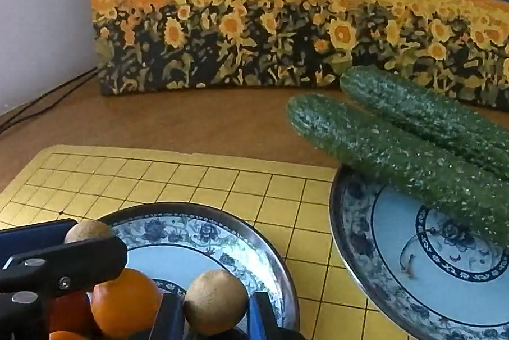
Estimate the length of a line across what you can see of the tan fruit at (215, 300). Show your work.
Physical size ≈ 2.3 cm
Opposite edges: (191, 326), (237, 279)
Size in pixels = √((237 - 191)² + (326 - 279)²) = 66 px
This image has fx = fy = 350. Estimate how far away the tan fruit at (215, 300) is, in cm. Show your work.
Distance from the camera = focal length · physical size / size in pixels = 350 · 2.3 / 66 = 12.2 cm
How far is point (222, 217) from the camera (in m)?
0.191
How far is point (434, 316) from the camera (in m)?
0.136
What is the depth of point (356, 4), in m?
0.268
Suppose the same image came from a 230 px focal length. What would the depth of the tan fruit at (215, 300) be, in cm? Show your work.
Distance from the camera = focal length · physical size / size in pixels = 230 · 2.3 / 66 = 8.0 cm
